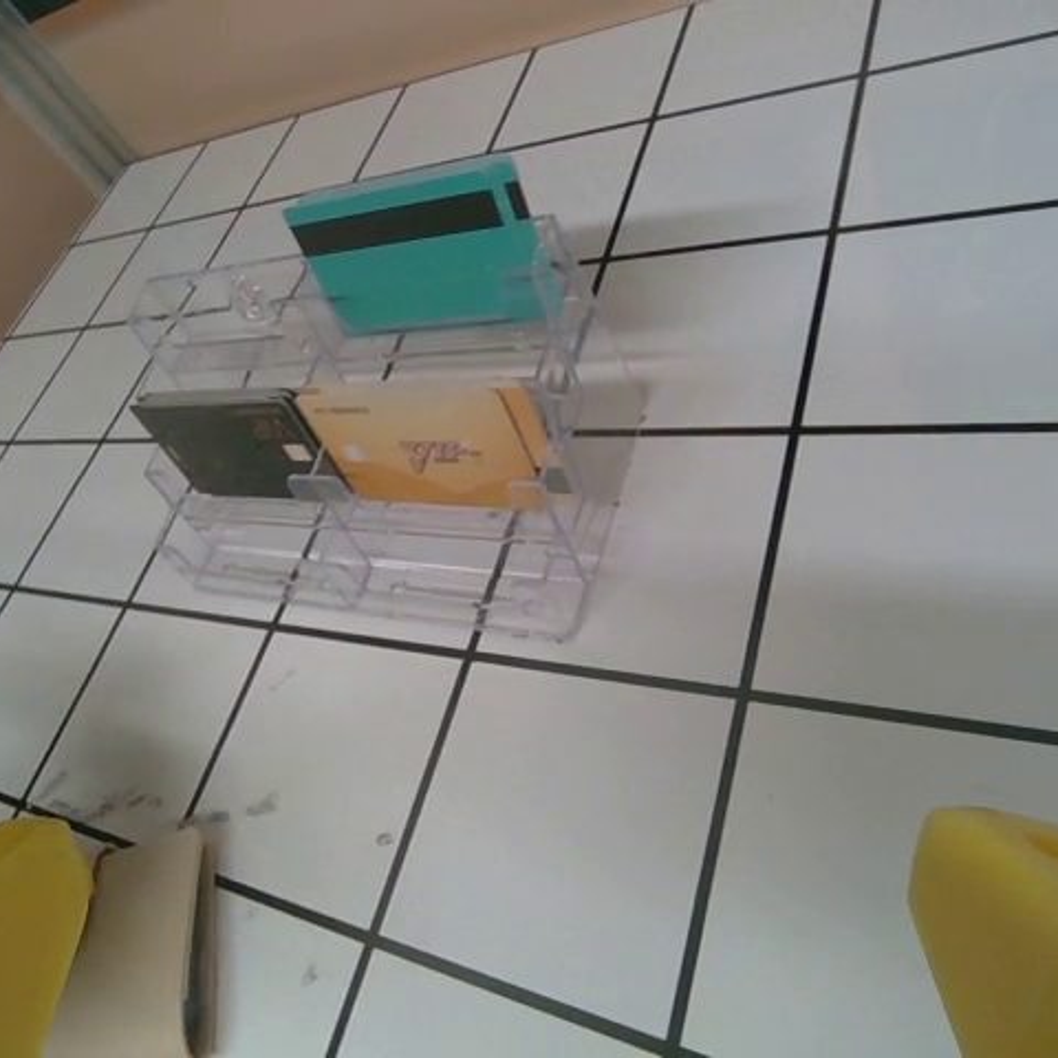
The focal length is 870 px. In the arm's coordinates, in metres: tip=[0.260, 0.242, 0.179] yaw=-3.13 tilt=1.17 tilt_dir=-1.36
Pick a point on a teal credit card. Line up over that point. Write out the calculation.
Teal credit card: at (428, 247)
Going straight down, the gripper lands at: (796, 1052)
Gap right in the image ≈ -0.046 m
Gap up in the image ≈ 0.222 m
Image right, in the arm's axes = (cos(yaw), sin(yaw)) = (cos(-3.13), sin(-3.13)) = (-1.000, -0.012)
Image up, in the arm's axes = (-sin(yaw), cos(yaw)) = (0.012, -1.000)
Move = gap right × image right + gap up × image up = -0.046 × (-1.000, -0.012) + 0.222 × (0.012, -1.000) = (0.049, -0.221) m
New position = tip + move = (0.260, 0.242) + (0.049, -0.221) = (0.309, 0.021) m
Distance to move = √(0.049² + (-0.221)²) = 0.226 m
Already lined up (within 0.02 m)? 0.226 ≥ 0.02, so no
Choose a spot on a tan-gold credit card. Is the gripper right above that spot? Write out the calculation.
Tan-gold credit card: at (411, 441)
Going straight down, the gripper lands at: (796, 1052)
Gap right in the image ≈ -0.078 m
Gap up in the image ≈ 0.186 m
Image right, in the arm's axes = (cos(yaw), sin(yaw)) = (cos(-3.13), sin(-3.13)) = (-1.000, -0.012)
Image up, in the arm's axes = (-sin(yaw), cos(yaw)) = (0.012, -1.000)
Move = gap right × image right + gap up × image up = -0.078 × (-1.000, -0.012) + 0.186 × (0.012, -1.000) = (0.080, -0.185) m
New position = tip + move = (0.260, 0.242) + (0.080, -0.185) = (0.340, 0.057) m
Distance to move = √(0.080² + (-0.185)²) = 0.202 m
Lined up (within 0.02 m)? 0.202 ≥ 0.02, so no
